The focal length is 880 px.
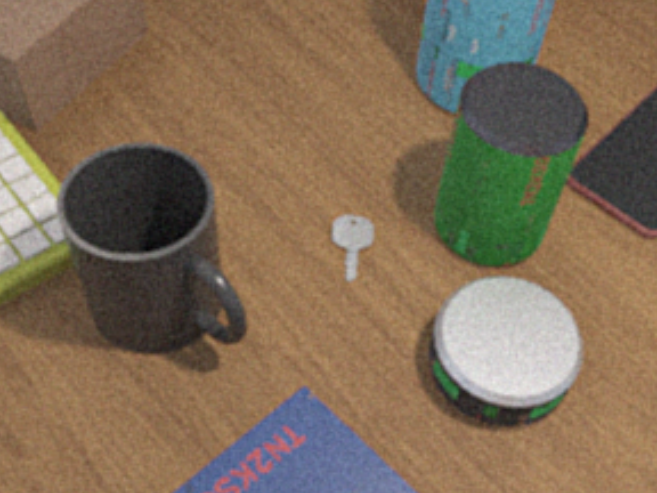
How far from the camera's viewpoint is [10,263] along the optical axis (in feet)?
1.714

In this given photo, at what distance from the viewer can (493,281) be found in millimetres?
507

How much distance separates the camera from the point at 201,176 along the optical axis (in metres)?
0.473

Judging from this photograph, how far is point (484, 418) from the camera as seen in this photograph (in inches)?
18.91

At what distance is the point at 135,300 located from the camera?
0.464m

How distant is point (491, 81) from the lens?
499 mm

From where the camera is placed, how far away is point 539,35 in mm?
589
